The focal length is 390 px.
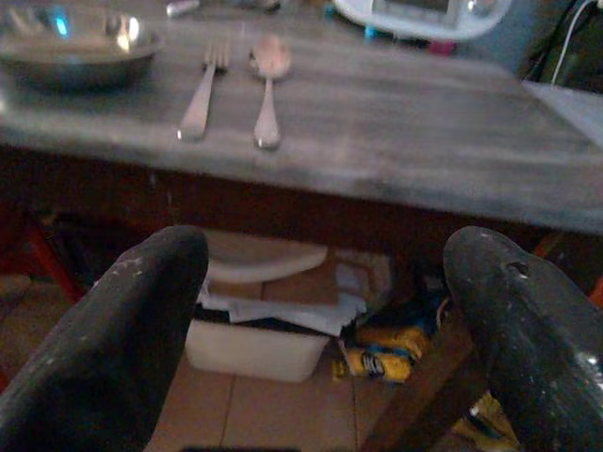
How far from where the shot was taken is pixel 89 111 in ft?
0.832

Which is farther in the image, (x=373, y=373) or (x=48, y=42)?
(x=373, y=373)

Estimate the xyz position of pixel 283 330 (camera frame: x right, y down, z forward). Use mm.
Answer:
(-51, 194, 716)

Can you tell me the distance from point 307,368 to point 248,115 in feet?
2.187

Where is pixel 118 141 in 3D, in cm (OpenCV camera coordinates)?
(-12.0, -5.3, 23.5)

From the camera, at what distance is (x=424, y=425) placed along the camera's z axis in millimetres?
517

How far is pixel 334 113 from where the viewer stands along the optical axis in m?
0.314

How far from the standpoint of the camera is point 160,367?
72 millimetres

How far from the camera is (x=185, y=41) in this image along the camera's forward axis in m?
0.393

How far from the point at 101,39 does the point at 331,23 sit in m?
0.365

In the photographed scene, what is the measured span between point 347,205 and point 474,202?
8.8 centimetres

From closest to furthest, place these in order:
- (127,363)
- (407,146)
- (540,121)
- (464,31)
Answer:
(127,363), (407,146), (540,121), (464,31)

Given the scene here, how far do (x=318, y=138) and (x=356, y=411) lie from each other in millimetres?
729

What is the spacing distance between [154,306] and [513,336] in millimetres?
66

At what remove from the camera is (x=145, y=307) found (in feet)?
0.219

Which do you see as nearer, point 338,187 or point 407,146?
point 338,187

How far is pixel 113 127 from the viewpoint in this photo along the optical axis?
24.3 centimetres

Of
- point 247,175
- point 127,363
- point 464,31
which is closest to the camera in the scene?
point 127,363

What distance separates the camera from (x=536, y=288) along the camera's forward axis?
0.228ft

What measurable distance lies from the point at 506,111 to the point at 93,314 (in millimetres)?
429

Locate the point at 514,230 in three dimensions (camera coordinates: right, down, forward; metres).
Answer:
(0.150, 0.002, 0.279)

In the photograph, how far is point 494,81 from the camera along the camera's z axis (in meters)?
0.472

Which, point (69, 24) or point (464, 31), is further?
point (464, 31)
